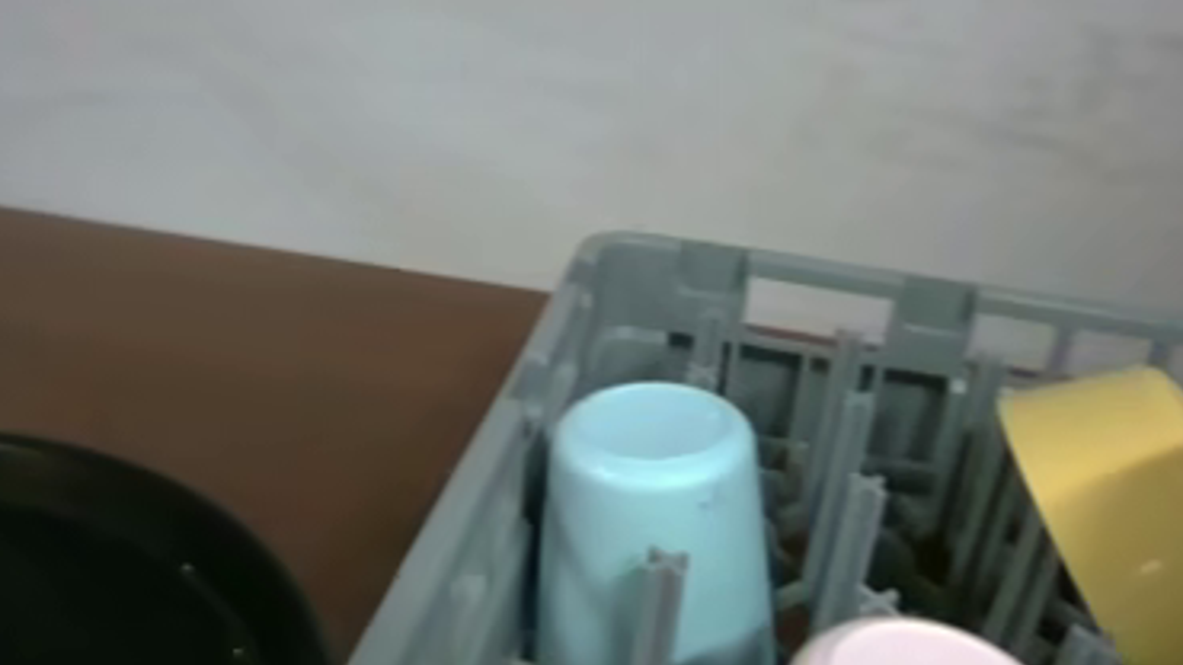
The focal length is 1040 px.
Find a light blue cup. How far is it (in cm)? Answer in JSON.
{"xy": [650, 461], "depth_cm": 27.6}
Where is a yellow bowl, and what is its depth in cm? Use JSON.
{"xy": [1162, 538], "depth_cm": 27.4}
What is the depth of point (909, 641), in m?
0.214
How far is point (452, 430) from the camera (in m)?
0.487
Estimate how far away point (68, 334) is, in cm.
53.3
